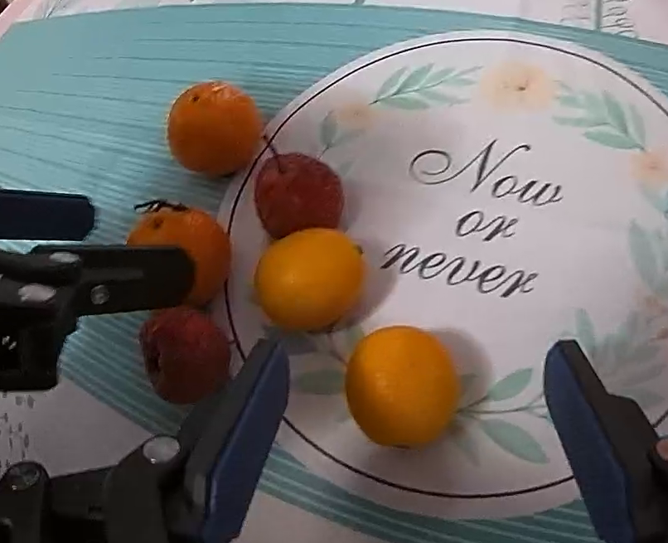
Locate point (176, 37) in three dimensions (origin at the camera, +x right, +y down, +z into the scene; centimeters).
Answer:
(-10.3, -14.1, 28.2)

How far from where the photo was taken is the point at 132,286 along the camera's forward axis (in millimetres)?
131

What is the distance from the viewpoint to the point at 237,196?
0.690 ft

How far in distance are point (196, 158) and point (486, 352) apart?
13.4cm

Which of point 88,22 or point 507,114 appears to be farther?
point 88,22

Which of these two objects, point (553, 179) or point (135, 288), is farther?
point (553, 179)

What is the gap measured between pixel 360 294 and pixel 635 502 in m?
0.12

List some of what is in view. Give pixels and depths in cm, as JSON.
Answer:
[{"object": "small orange", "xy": [403, 385], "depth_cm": 13.2}, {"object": "yellow-orange fruit", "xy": [309, 278], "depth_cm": 15.5}, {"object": "red fruit", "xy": [299, 195], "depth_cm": 17.1}]

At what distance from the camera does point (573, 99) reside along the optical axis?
0.18 m

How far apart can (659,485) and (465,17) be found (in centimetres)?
22.7

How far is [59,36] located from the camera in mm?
344

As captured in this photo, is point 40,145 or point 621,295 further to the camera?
point 40,145

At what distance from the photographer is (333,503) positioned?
14.9 centimetres

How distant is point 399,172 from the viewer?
193 millimetres

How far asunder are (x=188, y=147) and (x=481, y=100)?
123 mm

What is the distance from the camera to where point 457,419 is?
5.88 inches

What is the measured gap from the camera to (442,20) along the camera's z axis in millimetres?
225

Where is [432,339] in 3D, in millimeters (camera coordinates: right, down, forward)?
(27, 19, 141)
